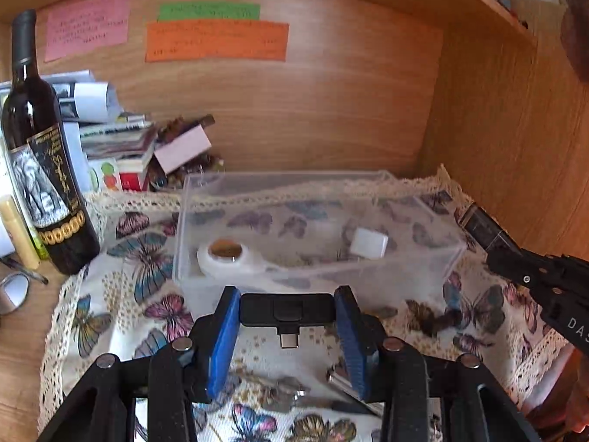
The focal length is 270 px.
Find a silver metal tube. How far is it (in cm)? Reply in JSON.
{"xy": [337, 378], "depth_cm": 17.6}
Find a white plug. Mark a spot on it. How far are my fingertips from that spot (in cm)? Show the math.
Where the fingertips would meet: pixel (288, 295), depth ~ 13.1 cm
White plug: pixel (369, 243), depth ~ 26.5 cm
Ahead = object depth - fingertip depth = 26.5 - 13.1 = 13.4 cm
Right of the fingertips ~ 8.3 cm
Down from the fingertips ~ -1.7 cm
Straight-line distance = sqrt(ahead**2 + right**2 + down**2) = sqrt(13.4**2 + 8.3**2 + (-1.7)**2) = 15.9 cm
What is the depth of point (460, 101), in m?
0.381
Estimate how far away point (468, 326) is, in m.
0.224
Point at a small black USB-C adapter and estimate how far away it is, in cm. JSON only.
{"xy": [287, 313], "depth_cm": 11.2}
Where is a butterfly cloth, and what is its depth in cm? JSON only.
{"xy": [253, 427], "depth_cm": 14.4}
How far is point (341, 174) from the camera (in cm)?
32.7
